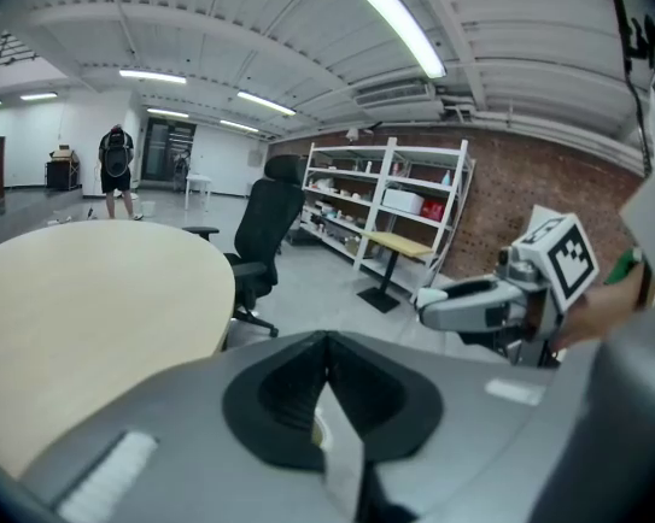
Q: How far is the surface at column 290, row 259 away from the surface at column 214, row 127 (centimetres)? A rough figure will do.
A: ~543 cm
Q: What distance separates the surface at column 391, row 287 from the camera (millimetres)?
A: ~2317 mm
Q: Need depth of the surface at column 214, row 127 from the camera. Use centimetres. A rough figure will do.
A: ~417 cm
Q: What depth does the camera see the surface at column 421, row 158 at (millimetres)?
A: ~2028 mm
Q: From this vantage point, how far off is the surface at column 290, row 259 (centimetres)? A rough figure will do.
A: ~236 cm
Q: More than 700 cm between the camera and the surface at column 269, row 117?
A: nope
